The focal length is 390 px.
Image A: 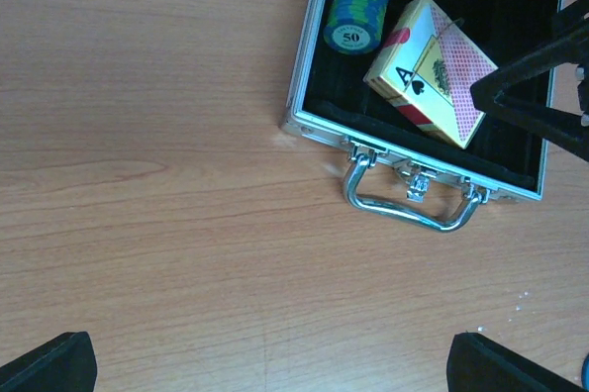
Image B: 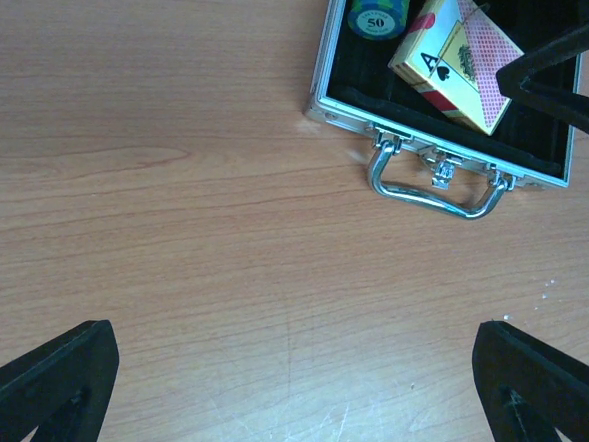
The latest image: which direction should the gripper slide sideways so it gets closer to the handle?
right
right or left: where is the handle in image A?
right
